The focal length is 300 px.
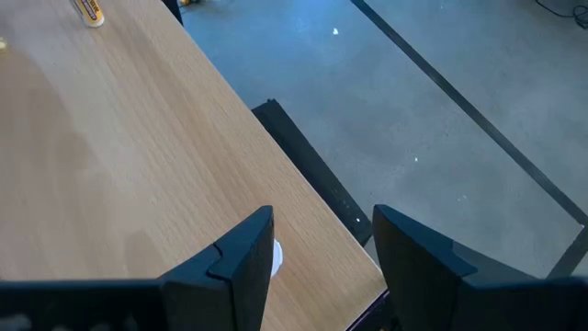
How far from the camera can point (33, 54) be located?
244 mm

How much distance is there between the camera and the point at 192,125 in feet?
0.787

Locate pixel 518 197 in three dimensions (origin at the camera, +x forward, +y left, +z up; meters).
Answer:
(1.439, -1.073, -0.152)

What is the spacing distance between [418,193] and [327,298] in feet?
4.146

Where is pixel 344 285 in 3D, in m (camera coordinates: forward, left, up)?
(0.212, -0.032, -0.085)

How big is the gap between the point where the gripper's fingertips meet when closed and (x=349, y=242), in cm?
12.5

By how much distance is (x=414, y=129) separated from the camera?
1.489 m

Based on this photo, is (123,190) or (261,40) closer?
(123,190)

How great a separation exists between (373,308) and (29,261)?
0.746 ft

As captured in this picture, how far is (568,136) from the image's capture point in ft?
5.380

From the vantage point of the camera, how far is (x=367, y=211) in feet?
4.202

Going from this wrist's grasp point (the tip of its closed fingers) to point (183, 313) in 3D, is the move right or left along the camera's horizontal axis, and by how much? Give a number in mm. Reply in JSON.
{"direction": "left", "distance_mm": 26}

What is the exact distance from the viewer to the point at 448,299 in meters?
0.062

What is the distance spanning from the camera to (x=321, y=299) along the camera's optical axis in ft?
0.676

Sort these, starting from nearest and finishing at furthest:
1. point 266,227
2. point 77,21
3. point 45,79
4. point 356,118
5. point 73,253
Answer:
point 266,227
point 73,253
point 45,79
point 77,21
point 356,118

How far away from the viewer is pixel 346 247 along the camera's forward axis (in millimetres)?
222

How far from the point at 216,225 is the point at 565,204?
188.2 centimetres

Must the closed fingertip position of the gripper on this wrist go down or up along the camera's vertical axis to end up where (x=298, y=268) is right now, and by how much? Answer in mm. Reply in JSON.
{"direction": "down", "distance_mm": 55}

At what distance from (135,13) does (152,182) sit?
0.552ft

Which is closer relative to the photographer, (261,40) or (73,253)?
(73,253)

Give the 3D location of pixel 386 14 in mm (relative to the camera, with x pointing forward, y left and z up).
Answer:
(1767, -520, 911)

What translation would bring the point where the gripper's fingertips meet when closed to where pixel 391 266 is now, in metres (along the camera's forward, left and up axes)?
(-0.020, -0.017, -0.012)

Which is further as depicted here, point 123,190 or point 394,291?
point 123,190

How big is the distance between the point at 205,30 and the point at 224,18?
0.131 metres

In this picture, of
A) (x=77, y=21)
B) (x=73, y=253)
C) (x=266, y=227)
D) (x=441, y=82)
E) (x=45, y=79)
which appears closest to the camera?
(x=266, y=227)

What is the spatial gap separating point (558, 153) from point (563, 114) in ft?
0.939

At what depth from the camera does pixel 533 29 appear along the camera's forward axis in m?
1.932
